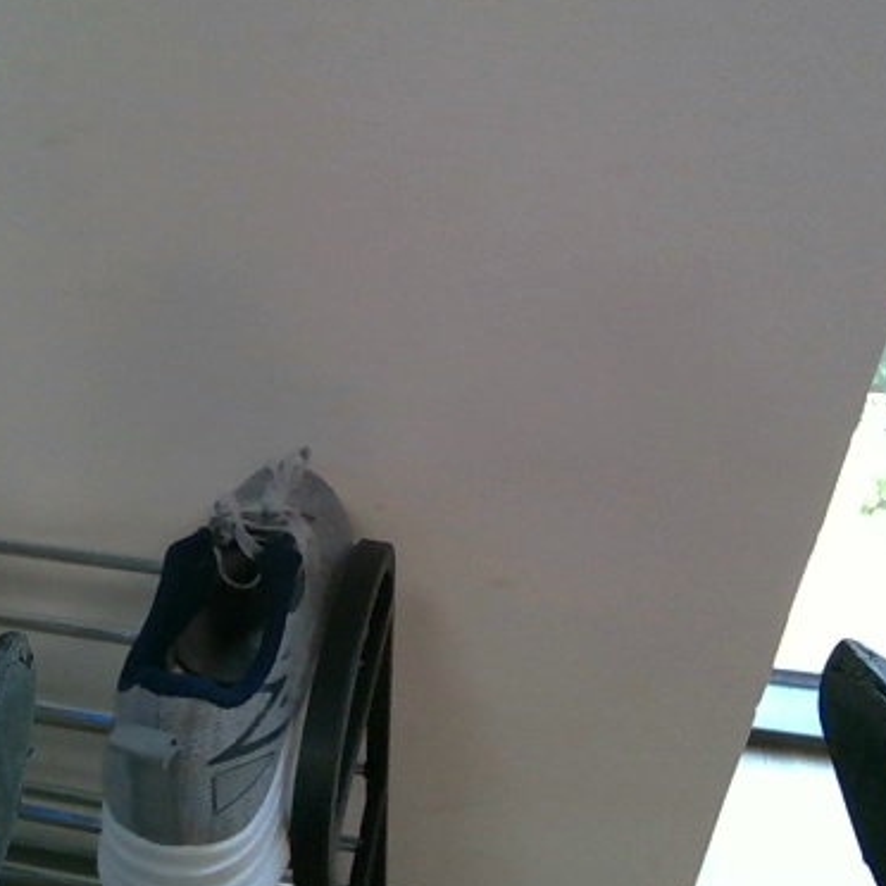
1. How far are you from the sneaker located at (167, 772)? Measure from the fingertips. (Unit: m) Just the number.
0.283
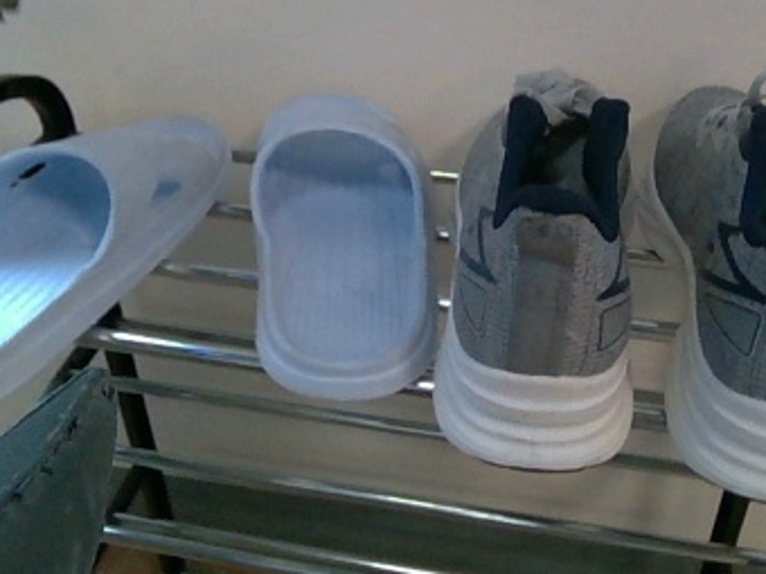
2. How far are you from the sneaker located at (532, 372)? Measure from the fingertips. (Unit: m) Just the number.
0.232
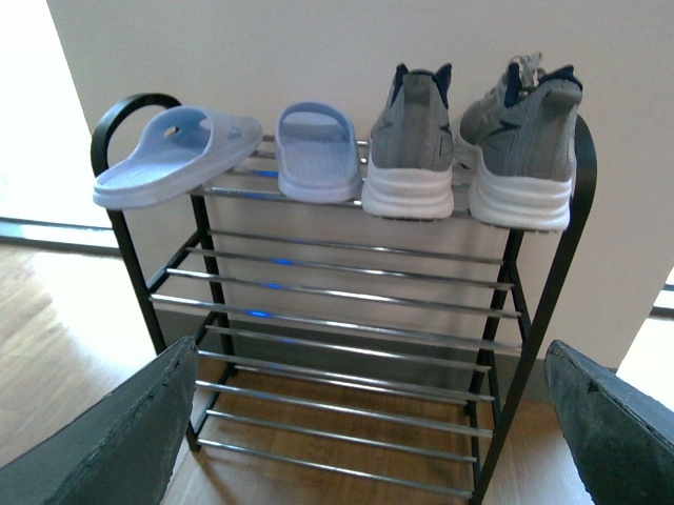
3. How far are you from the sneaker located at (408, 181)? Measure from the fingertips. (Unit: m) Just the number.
0.244
